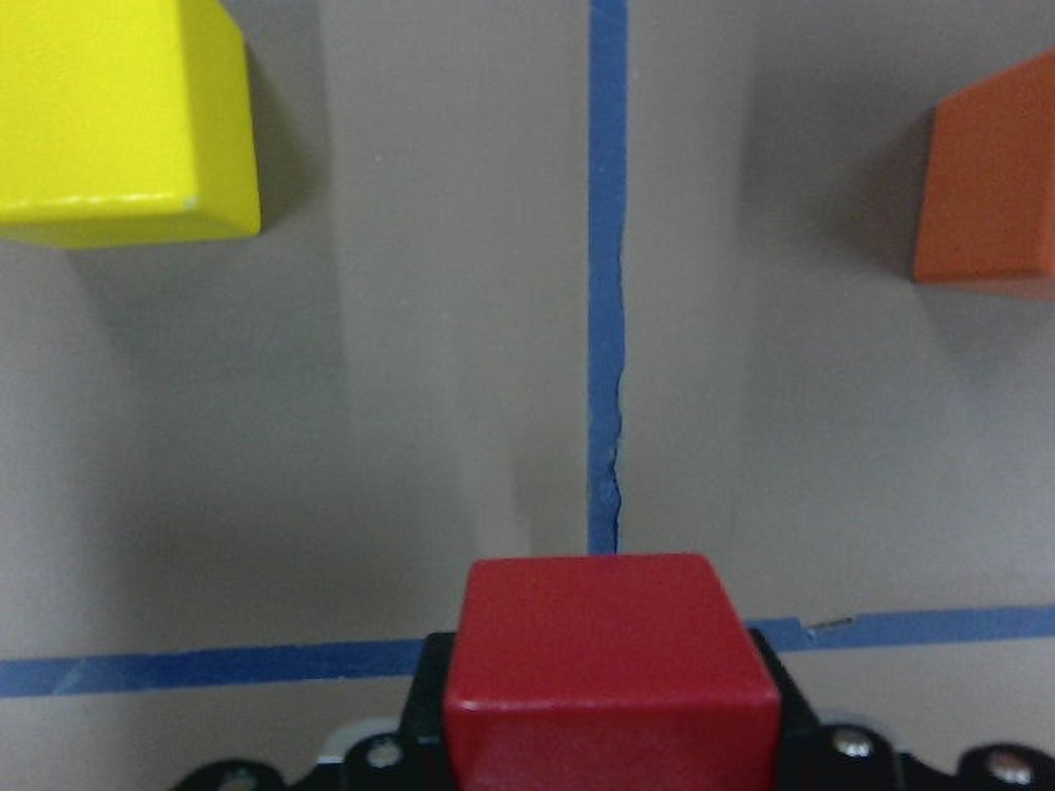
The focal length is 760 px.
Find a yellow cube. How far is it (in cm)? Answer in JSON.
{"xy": [126, 122], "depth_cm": 13.7}
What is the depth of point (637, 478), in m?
0.204
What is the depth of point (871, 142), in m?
0.200
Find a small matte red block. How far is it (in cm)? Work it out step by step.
Pixel: (605, 674)
Edge pixels: (450, 673), (767, 673)
Apparent span = 767 − 450 = 317 px
True span ≈ 4.8 cm
Depth = focal length × true span ÷ apparent span = 760 × 4.8 ÷ 317 = 11.5 cm
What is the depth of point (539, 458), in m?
0.201
